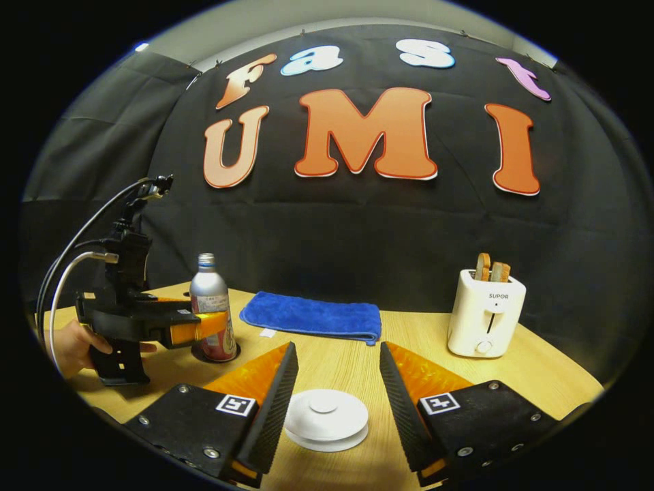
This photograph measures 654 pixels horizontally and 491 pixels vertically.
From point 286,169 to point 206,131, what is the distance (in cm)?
48.2

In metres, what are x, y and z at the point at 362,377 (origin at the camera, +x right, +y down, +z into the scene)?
(0.056, 0.243, 0.290)

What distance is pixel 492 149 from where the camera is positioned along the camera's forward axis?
395 millimetres

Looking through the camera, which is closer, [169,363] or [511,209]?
[169,363]

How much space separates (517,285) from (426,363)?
0.330 m

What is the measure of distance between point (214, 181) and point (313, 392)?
0.787 metres

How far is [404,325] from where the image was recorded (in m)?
0.501

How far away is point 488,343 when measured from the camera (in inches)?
10.60

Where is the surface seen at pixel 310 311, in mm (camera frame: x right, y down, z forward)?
(-44, 192, 531)

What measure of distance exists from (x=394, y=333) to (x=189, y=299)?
61.2 cm

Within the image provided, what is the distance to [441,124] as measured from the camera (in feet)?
1.419

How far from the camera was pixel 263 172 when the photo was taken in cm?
63.4

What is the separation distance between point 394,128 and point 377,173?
0.155 meters

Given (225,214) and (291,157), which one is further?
(225,214)

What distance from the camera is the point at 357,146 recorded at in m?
0.528

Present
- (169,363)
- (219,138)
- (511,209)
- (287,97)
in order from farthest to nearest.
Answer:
(219,138) → (287,97) → (511,209) → (169,363)

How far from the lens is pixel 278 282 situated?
69.0 cm

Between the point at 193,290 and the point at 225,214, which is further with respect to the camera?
the point at 225,214

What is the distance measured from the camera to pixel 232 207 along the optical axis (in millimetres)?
693

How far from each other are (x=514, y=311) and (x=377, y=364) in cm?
27.1

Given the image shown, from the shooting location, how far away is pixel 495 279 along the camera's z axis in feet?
1.180

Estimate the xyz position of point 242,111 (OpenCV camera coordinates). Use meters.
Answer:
(-0.319, -0.569, 0.621)

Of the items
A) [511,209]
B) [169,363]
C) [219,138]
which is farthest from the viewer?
[219,138]
